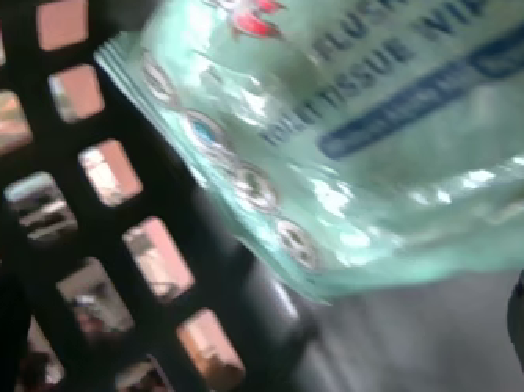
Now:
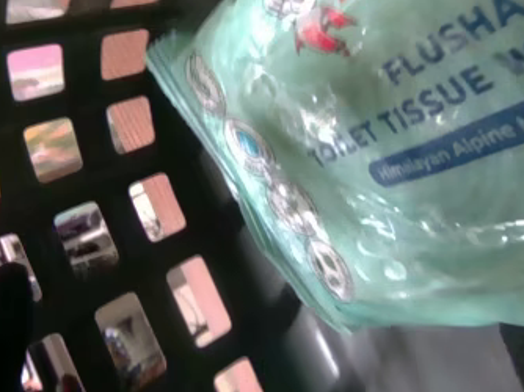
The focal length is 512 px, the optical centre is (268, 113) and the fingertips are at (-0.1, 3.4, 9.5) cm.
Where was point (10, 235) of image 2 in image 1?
out of view
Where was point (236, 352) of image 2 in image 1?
[197, 304]
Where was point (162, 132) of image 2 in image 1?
[109, 98]
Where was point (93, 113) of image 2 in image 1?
[35, 85]
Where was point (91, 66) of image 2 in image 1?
[30, 37]
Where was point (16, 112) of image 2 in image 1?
out of view
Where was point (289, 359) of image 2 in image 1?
[248, 306]
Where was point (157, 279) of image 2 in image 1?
[118, 245]
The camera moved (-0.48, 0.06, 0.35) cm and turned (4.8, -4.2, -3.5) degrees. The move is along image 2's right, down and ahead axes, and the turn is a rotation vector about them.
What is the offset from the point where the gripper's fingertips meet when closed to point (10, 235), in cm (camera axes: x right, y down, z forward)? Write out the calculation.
In image 1: out of view, so can't triangulate
Estimated depth ≈ 13.8 cm
Right of the camera = (x − centre x) × depth ÷ focal length = (10 − 268) × 13.8 ÷ 512 = -7.0 cm
Down from the camera = (y − centre y) × depth ÷ focal length = (235 − 113) × 13.8 ÷ 512 = 3.3 cm
From the fingertips = (right, down, depth) − fingertips = (-7.0, 3.3, 13.8) − (-0.1, 3.4, 9.5) = (-6.9, -0.1, 4.3) cm
Between the fingers? no
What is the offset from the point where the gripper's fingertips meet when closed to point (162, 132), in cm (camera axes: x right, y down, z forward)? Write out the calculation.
In image 1: (109, 98)
Lens distortion: small
With the camera's turn undone = (109, 98) rotated by (-4.8, 4.2, 3.5) degrees = (149, 132)
Disparity in x = 149 − 162 = -13 px
Pixels from centre = 149 − 268 = -119 px
Depth = (focal length × move right − pixels from centre × move ahead) ÷ disparity = (512 × (-0.48) − (-119) × 0.35) ÷ (-13) = (-245.76 − (-41.65)) ÷ (-13) = -204.11 ÷ (-13) = 15.7 cm
Right of the camera = (x − centre x) × depth ÷ focal length = (162 − 268) × 15.7 ÷ 512 = -3.3 cm
Down from the camera = (y − centre y) × depth ÷ focal length = (132 − 113) × 15.7 ÷ 512 = 0.6 cm
From the fingertips = (right, down, depth) − fingertips = (-3.3, 0.6, 15.7) − (-0.1, 3.4, 9.5) = (-3.2, -2.8, 6.2) cm
Between the fingers? no
